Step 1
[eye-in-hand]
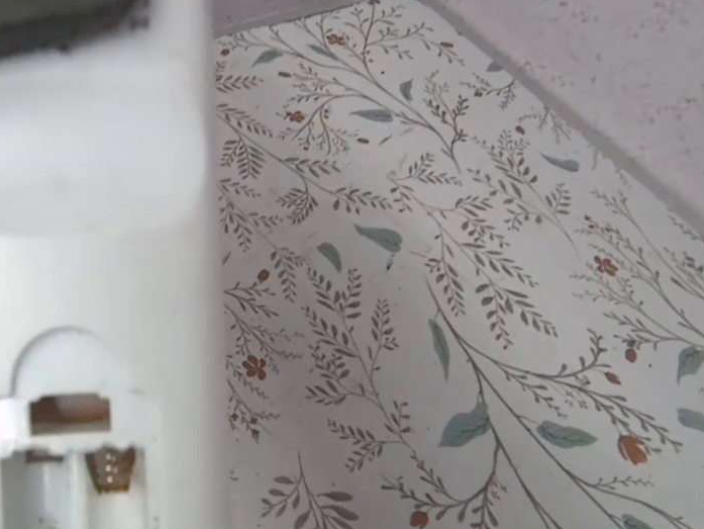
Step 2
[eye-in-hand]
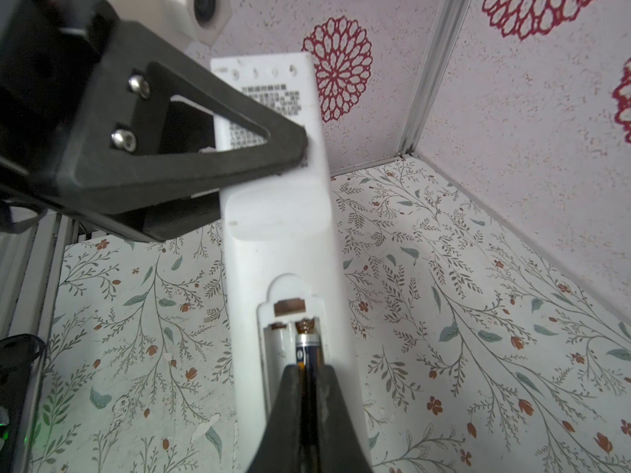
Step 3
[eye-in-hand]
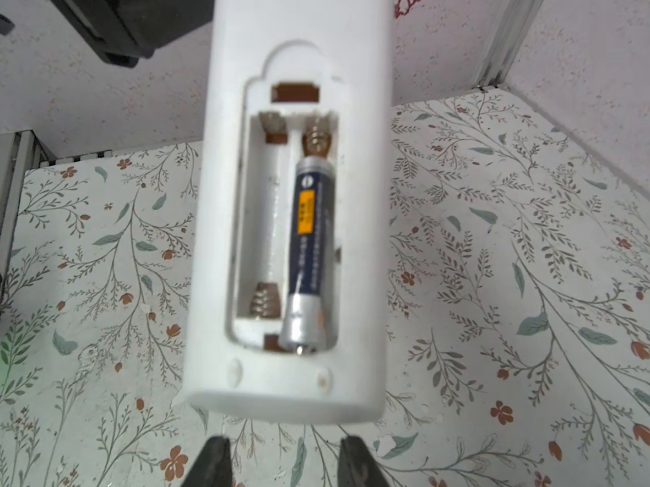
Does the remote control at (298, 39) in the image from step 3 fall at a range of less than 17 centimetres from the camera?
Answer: yes
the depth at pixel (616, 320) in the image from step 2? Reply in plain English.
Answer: About 39.0 centimetres.
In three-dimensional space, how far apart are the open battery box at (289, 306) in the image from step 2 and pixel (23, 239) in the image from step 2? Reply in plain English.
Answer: Around 52.3 centimetres, point to point.
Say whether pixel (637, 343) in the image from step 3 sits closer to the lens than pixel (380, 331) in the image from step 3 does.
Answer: no
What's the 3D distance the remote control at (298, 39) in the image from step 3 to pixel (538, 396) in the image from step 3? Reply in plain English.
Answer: They're about 32.8 centimetres apart.
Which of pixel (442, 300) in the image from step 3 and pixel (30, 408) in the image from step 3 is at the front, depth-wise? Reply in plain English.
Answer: Pixel (30, 408) in the image from step 3 is nearer.
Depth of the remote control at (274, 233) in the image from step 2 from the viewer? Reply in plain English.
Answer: I'd estimate 10.3 centimetres.
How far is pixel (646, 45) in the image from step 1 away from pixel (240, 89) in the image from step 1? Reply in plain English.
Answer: I'd say 29.4 centimetres.
